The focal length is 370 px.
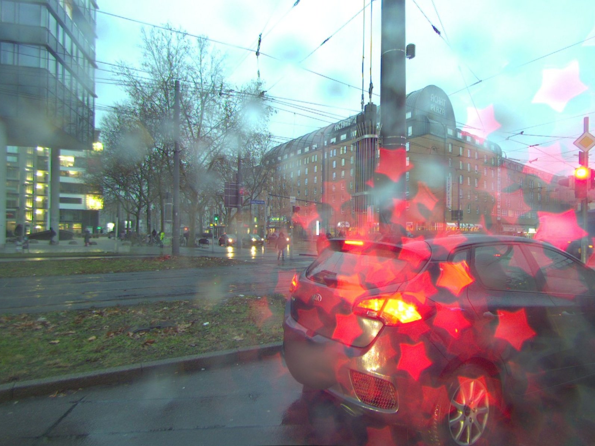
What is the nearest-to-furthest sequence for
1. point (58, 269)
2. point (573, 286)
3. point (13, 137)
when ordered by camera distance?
point (573, 286) < point (58, 269) < point (13, 137)

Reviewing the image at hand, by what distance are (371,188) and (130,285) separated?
7.52 m

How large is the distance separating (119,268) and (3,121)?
78.9 feet

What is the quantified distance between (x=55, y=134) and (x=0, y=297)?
3317 centimetres

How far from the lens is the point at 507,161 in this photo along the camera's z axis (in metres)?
11.1

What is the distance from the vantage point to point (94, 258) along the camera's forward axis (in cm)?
1724

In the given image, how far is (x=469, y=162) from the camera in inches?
3018

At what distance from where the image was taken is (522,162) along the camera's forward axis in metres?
10.8

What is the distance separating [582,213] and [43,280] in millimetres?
31735

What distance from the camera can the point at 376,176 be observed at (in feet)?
20.1

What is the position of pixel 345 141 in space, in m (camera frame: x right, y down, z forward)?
(0.81, -1.33, 6.25)

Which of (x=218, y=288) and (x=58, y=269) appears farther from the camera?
(x=58, y=269)

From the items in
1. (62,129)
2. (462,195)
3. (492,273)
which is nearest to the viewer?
(492,273)

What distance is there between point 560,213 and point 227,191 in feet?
97.6

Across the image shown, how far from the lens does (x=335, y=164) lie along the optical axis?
6.28 meters

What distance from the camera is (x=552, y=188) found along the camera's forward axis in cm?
1047

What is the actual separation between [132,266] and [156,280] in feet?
15.4

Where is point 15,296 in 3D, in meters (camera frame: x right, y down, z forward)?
(-6.20, 1.56, 8.09)

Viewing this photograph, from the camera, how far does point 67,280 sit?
11.1 metres

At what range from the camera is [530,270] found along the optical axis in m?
3.01

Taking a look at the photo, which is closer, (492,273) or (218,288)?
(492,273)

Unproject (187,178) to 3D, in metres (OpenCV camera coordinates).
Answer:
(-10.34, -4.00, 34.65)

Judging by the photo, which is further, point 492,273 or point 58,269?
point 58,269
